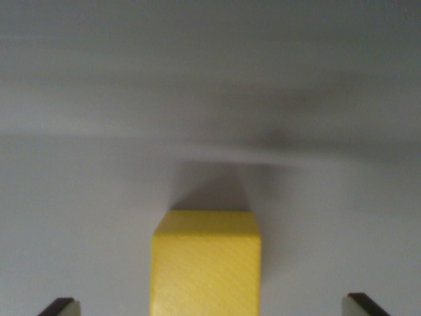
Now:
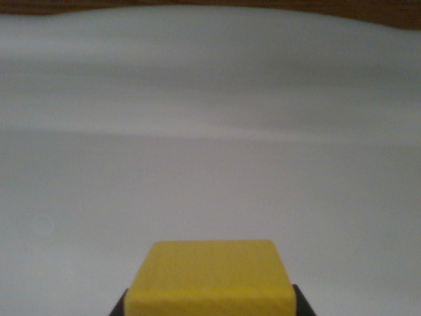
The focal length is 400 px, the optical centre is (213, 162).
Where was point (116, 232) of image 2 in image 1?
[63, 270]
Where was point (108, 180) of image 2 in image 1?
[49, 197]
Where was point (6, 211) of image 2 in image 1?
out of view
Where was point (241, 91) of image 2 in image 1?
[231, 68]
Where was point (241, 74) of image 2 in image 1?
[232, 44]
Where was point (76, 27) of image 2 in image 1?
out of view
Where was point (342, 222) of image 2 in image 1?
[377, 249]
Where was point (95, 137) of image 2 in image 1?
[29, 137]
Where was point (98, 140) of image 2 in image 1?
[33, 141]
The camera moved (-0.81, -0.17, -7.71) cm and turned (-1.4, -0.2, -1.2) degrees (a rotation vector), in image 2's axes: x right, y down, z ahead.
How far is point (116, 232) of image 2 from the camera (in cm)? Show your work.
Same point in image 1: (63, 270)
Lens distortion: small
Corrected for the turn = (63, 270) rotated by (1.4, 0.2, 1.2) degrees = (63, 256)
Parallax in x = 63 - 116 = -53 px
Pixels from centre = 63 - 213 = -150 px
Depth = (focal length * move right - pixels from centre * move ahead) / parallax = (400 * (-0.81) - (-150) * (-7.71)) / (-53) = (-324 - 1156.5) / (-53) = -1480.5 / (-53) = 27.9 cm
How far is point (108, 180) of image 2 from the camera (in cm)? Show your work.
Same point in image 1: (49, 197)
Lens distortion: small
Corrected for the turn = (49, 197) rotated by (1.4, 0.2, 1.2) degrees = (50, 184)
Parallax in x = 50 - 108 = -58 px
Pixels from centre = 50 - 213 = -163 px
Depth = (focal length * move right - pixels from centre * move ahead) / parallax = (400 * (-0.81) - (-163) * (-7.71)) / (-58) = (-324 - 1256.73) / (-58) = -1580.73 / (-58) = 27.3 cm
